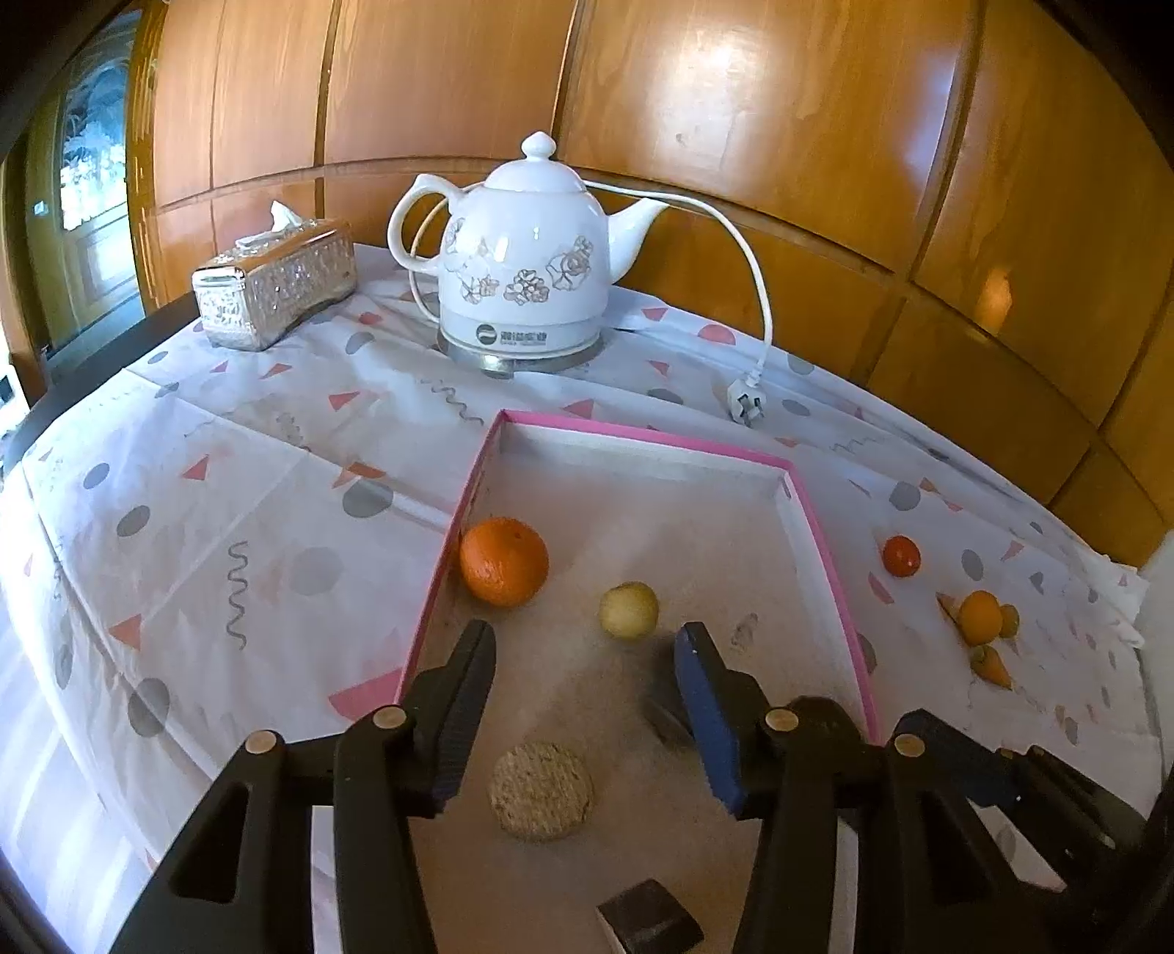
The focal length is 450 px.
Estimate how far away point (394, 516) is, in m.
0.225
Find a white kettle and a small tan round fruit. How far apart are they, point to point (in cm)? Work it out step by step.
White kettle: pixel (527, 263), depth ~ 28.6 cm
Small tan round fruit: pixel (629, 610), depth ~ 17.6 cm
Difference across the image ~ 22.4 cm
Depth difference = 28.6 - 17.6 = 11.0 cm
Distance = sqrt(difference across the image**2 + depth difference**2) = sqrt(22.4**2 + 11.0**2) = 25.0 cm
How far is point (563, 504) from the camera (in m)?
0.245
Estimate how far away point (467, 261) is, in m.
0.291
